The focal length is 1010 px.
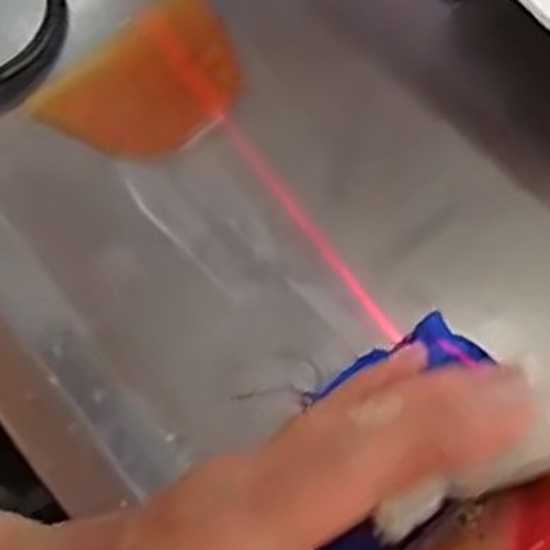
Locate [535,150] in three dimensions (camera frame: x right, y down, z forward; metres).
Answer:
(0.110, -0.053, 0.419)

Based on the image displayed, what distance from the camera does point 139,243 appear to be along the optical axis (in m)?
0.398

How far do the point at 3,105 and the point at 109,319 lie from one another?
109 mm

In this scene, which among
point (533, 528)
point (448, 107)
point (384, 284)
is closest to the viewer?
point (533, 528)

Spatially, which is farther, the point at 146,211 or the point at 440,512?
the point at 146,211

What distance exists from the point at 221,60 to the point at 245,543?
9.66 inches

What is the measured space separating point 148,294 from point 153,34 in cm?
11.4

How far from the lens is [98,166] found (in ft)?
1.342

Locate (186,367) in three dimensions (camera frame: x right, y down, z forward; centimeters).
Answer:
(-3.2, 3.4, 37.5)

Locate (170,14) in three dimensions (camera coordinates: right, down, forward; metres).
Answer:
(-0.043, -0.110, 0.433)

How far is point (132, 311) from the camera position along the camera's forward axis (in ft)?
1.265

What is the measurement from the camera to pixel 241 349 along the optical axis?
378mm

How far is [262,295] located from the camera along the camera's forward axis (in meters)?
0.389

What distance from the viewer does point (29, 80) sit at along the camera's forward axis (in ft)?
1.415

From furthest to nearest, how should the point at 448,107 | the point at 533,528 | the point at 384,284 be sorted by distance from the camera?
the point at 448,107 > the point at 384,284 > the point at 533,528

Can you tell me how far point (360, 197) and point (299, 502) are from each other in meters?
0.196

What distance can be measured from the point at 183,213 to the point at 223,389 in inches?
2.99

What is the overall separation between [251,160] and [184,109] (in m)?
0.034

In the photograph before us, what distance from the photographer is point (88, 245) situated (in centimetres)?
39.5

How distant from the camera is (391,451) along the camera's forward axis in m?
0.234

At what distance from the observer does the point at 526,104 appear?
1.404 feet

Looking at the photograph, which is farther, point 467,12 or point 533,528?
point 467,12
